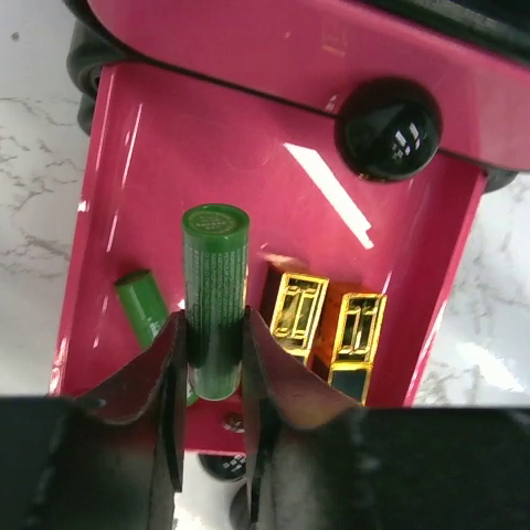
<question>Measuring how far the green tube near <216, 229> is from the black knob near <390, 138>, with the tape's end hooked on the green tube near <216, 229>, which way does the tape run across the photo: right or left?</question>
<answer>right</answer>
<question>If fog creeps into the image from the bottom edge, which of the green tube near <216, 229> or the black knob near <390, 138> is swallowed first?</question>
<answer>the green tube</answer>
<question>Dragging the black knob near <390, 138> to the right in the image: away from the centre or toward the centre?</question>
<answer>away from the centre</answer>
